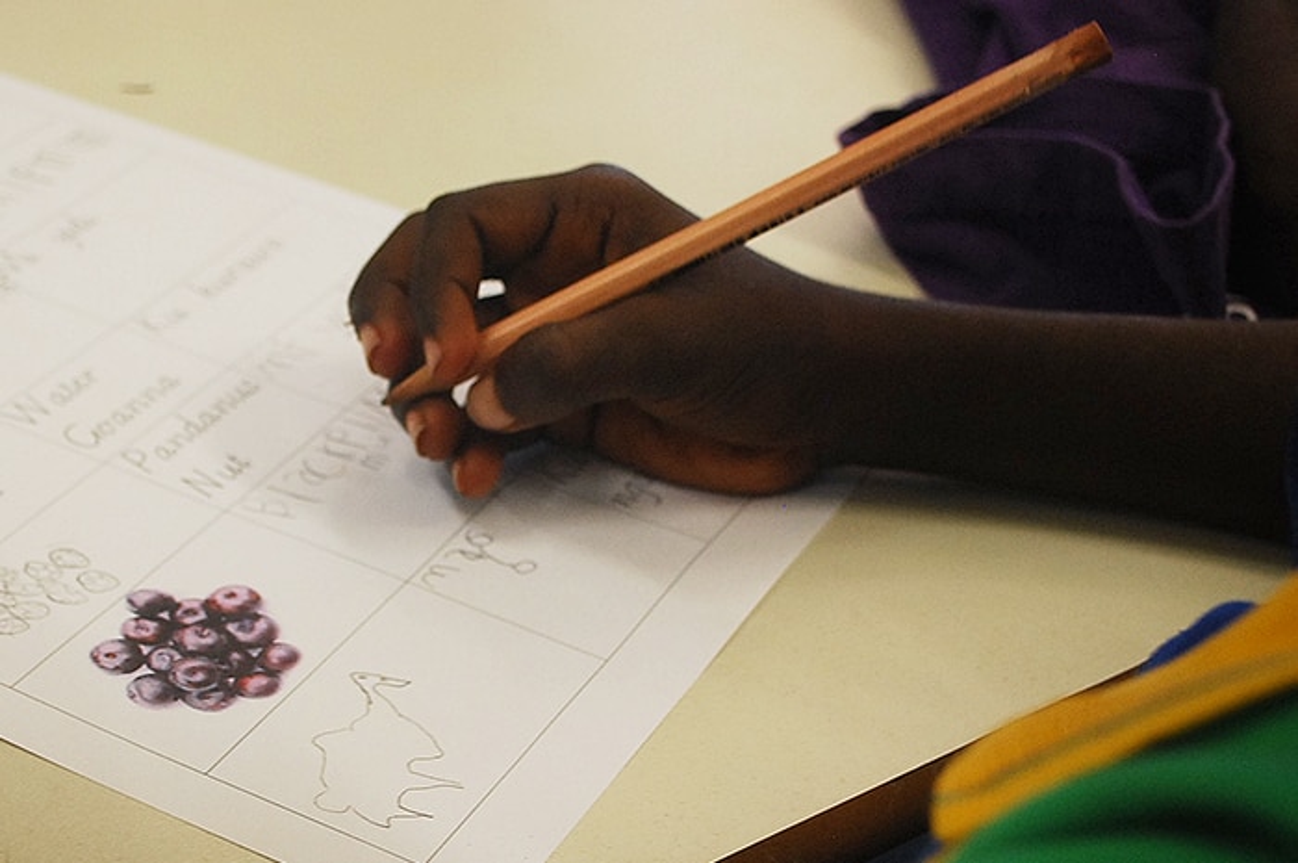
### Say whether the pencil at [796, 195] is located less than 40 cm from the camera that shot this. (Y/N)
N

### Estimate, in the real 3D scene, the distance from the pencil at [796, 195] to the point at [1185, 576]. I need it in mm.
112 mm

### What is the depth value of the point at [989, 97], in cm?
47 cm

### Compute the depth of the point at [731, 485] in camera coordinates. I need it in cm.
52 cm

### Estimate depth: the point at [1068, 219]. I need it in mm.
577 mm

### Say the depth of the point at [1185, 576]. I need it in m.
0.50 m

